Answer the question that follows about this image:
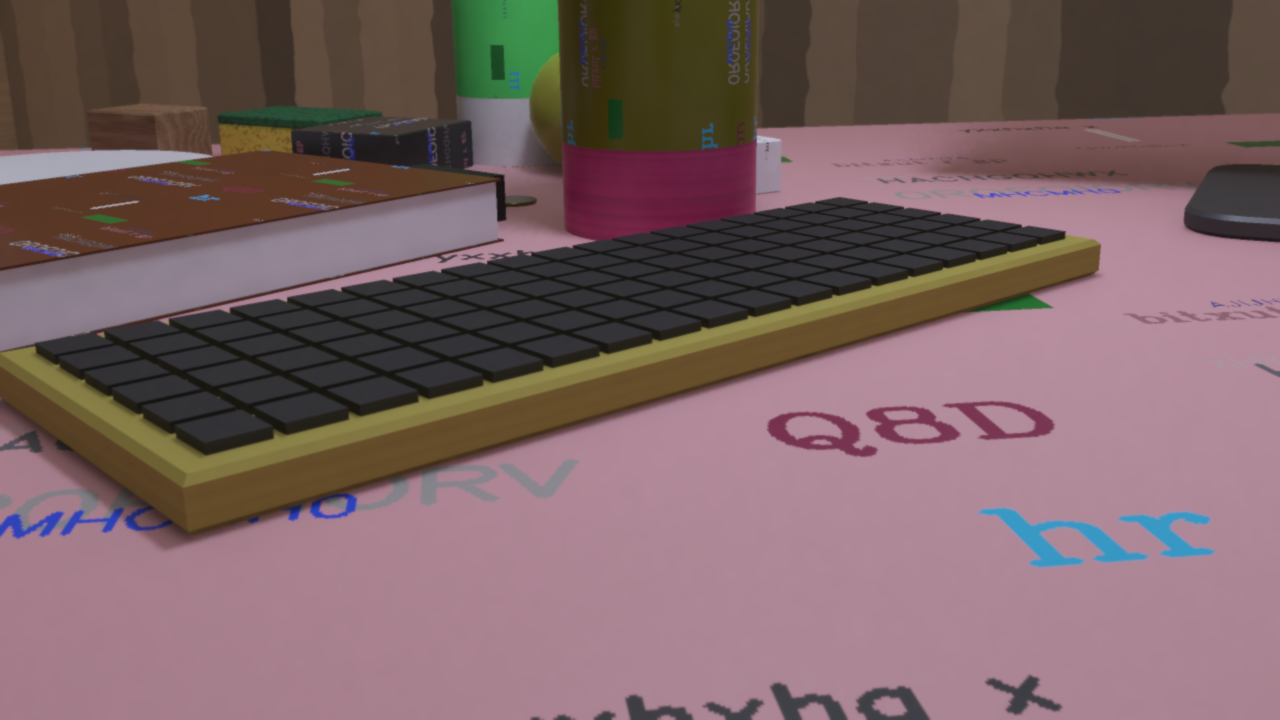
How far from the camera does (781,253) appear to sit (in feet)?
1.543

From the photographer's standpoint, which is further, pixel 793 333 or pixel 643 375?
pixel 793 333

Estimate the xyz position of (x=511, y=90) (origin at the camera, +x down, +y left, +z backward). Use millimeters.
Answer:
(-160, 76, -791)

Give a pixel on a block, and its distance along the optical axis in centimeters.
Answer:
[151,128], 80.8 centimeters

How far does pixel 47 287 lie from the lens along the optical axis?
0.429 metres

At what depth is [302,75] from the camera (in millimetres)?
3523

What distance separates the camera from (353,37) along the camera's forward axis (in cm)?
343.1

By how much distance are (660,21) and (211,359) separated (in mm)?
268

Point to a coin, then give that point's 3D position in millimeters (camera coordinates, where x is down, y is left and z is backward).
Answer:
(520, 201), at (-80, 60, -671)

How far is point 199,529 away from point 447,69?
10.447 feet

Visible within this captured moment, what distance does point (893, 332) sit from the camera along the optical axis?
0.432 metres

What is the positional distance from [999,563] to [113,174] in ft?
1.555

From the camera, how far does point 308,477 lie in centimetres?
29.7

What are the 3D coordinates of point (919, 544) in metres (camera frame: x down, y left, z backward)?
(0.038, -0.058, -0.275)

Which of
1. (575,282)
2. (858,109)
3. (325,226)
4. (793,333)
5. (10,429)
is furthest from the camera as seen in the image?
(858,109)

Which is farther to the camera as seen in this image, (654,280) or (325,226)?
(325,226)

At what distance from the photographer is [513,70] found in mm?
788

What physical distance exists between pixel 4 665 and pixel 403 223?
327 mm

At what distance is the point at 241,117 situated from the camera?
0.826 meters
